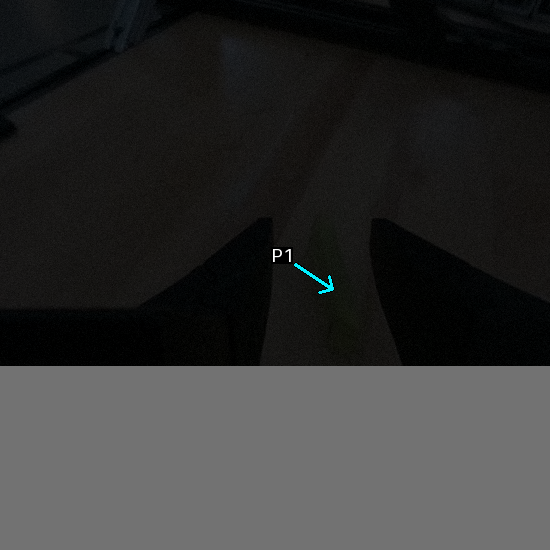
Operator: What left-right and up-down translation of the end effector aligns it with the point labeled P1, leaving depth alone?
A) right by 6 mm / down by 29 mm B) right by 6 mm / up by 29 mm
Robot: A
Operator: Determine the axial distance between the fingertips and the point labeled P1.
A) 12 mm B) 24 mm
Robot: A
